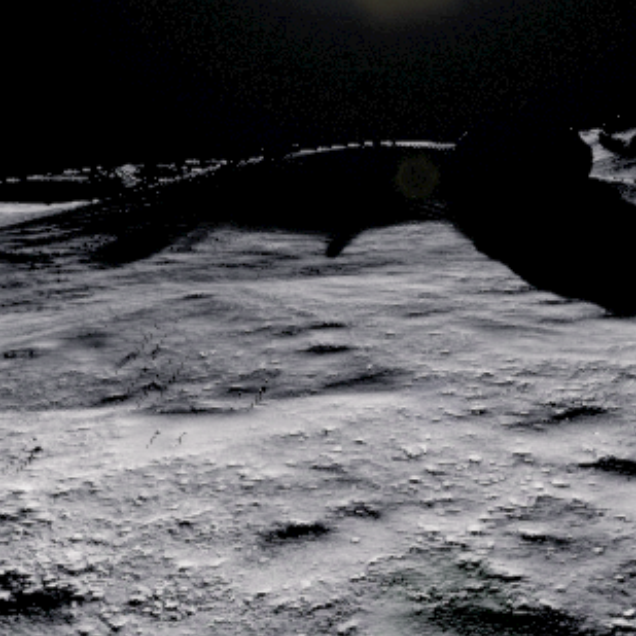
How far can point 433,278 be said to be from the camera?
1245 centimetres

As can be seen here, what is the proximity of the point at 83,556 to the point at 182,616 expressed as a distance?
32.8 inches

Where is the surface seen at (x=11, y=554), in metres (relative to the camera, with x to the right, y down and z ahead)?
(-1.57, 1.23, 3.88)

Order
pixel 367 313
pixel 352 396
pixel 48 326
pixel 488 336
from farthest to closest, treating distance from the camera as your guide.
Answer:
pixel 48 326
pixel 367 313
pixel 488 336
pixel 352 396

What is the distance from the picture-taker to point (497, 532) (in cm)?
372

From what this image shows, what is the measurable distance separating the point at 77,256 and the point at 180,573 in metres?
17.2

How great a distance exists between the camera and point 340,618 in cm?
312

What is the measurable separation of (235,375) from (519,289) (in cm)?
565

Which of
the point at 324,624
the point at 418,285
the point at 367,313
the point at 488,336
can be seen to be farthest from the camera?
the point at 418,285

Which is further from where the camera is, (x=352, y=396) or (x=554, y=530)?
(x=352, y=396)

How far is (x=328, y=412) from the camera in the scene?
5.83 meters

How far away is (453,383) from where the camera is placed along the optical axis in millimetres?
6379

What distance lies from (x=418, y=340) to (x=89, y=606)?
17.2 feet

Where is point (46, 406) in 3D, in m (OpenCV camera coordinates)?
(-2.78, 0.91, 7.58)

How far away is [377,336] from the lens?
8265 mm

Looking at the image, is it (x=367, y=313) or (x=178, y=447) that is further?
(x=367, y=313)

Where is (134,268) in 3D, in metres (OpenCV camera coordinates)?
(-4.22, -1.22, 16.59)

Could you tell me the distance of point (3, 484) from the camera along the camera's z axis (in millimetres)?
4852

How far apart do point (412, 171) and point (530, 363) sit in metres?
19.7

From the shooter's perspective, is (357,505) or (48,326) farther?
(48,326)

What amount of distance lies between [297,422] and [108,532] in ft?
6.17

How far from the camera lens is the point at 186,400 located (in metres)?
7.10

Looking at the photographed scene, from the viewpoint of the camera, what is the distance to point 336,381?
22.6 feet
